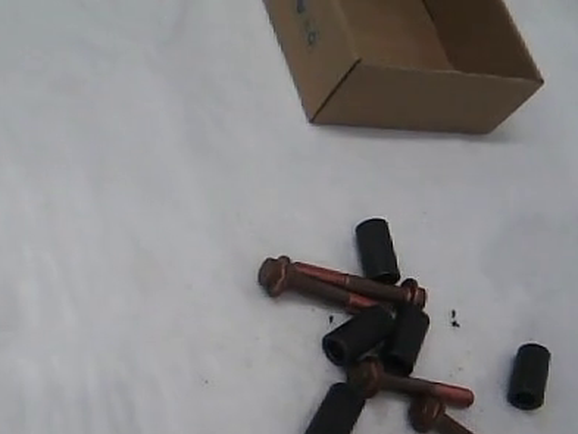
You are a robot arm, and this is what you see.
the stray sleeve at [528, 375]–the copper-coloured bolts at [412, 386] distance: 7.7 cm.
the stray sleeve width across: 1.9 cm.
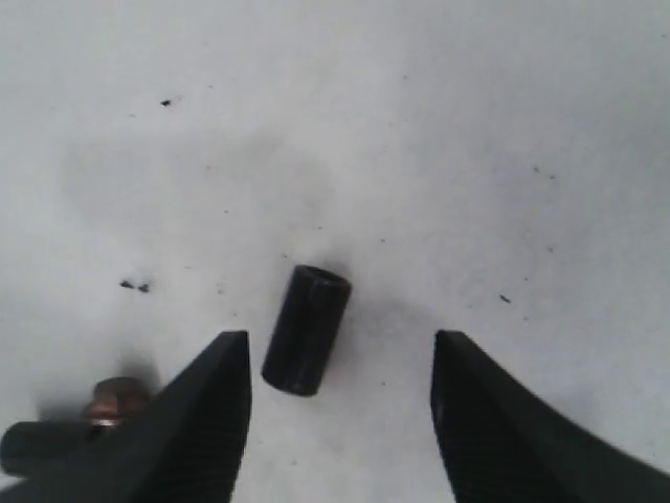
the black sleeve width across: 1.7 cm.
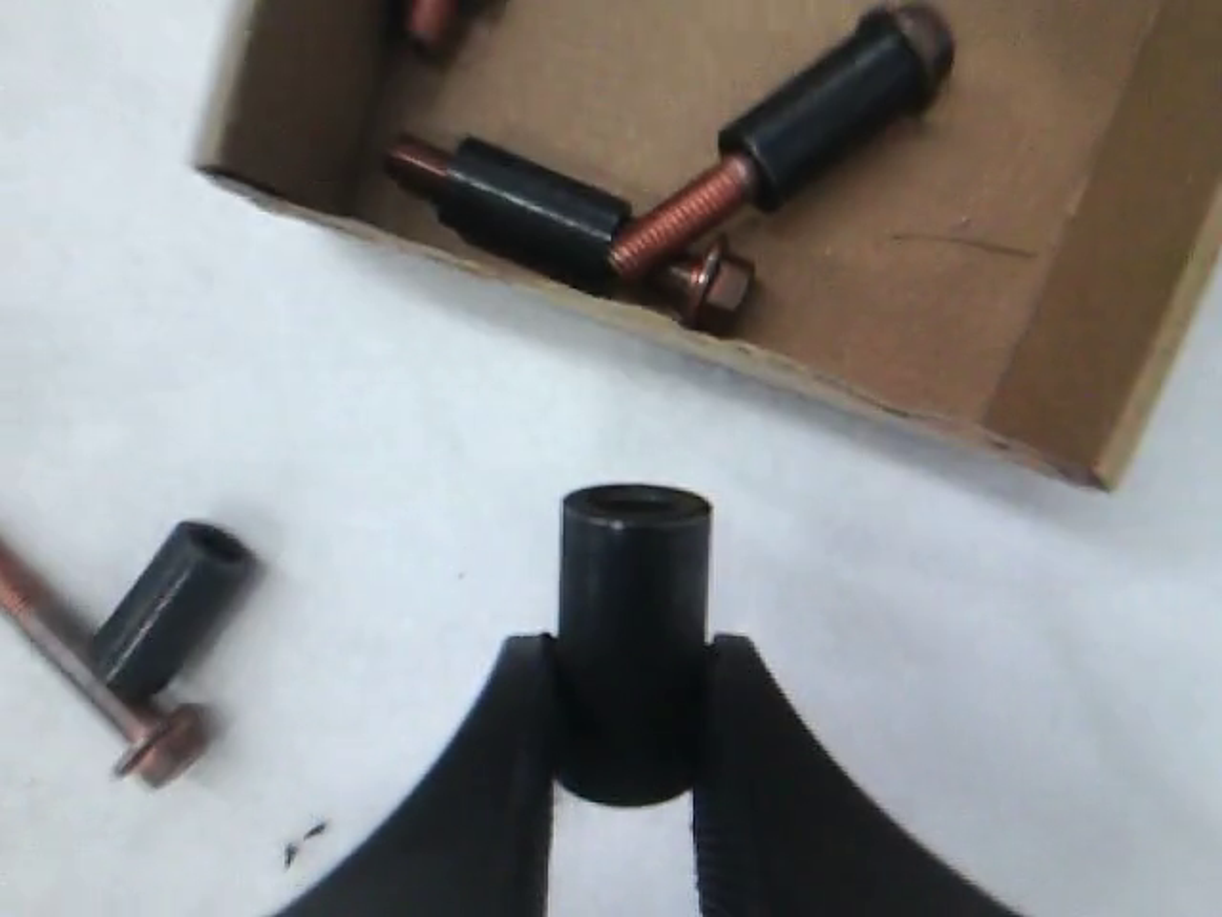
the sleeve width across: 1.8 cm.
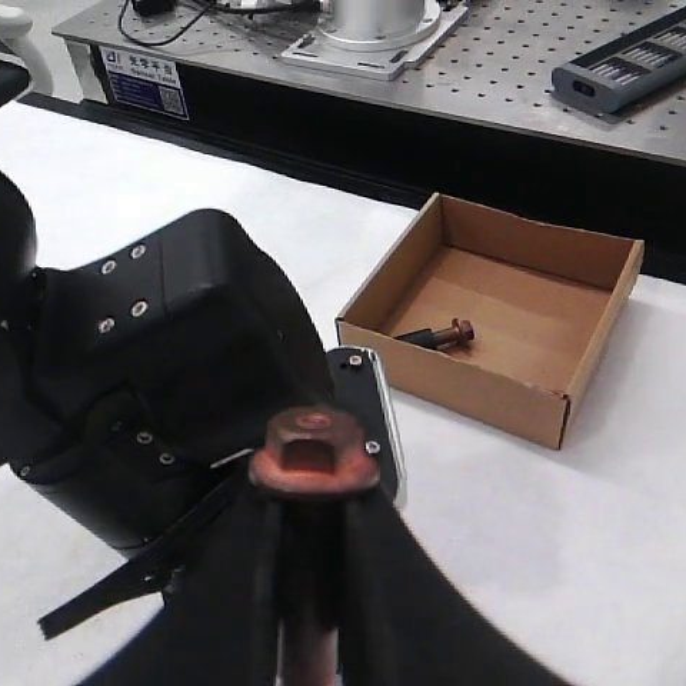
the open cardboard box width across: 15.0 cm.
